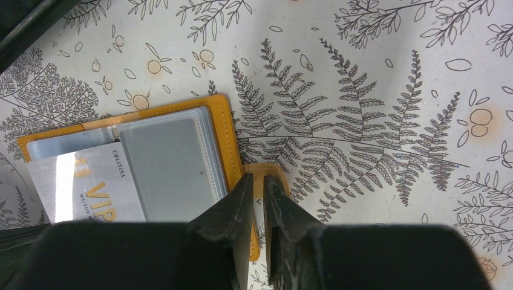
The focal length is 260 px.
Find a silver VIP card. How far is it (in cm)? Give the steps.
Pixel: (82, 179)
Endpoints: (41, 201), (133, 181)
Size in pixels = sqrt((133 - 41)**2 + (201 - 181)**2) = 94 px
True size ~ 5.5 cm
Distance from the camera = focal length * true size / size in pixels = 260 * 5.5 / 94 = 15.2 cm
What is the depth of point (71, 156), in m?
0.15
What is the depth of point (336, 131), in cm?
13.8
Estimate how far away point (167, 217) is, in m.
0.16
